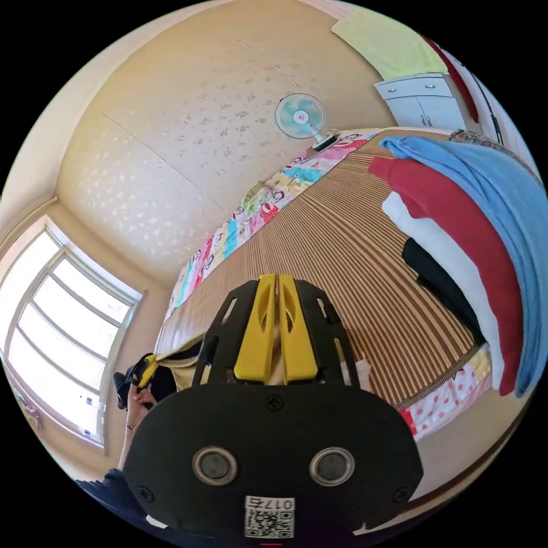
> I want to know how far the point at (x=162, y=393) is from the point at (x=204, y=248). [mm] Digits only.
1231
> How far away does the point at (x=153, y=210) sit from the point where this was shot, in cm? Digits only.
116.2
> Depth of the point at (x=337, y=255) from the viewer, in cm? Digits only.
34.3
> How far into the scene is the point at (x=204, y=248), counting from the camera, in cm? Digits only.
139.4
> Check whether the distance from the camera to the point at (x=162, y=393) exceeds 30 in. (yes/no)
No
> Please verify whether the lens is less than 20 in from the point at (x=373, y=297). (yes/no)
Yes
